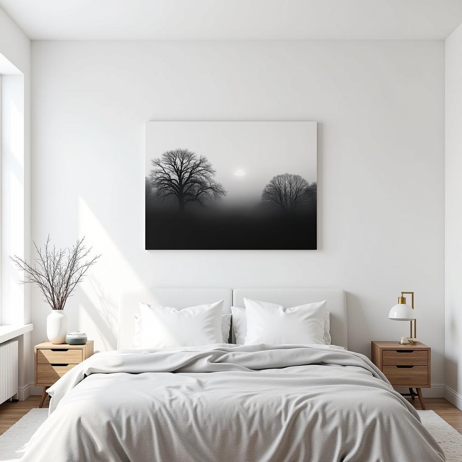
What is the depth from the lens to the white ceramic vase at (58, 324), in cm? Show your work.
Opposite edges: (57, 309), (57, 344)
Real span parallel to the image plane: about 28.4 cm
Span in the image = 344 - 309 = 35 px
Focal length: about 490 px
Depth = focal length * real span / span in the image = 490 * 28.4 / 35 = 397.6 cm
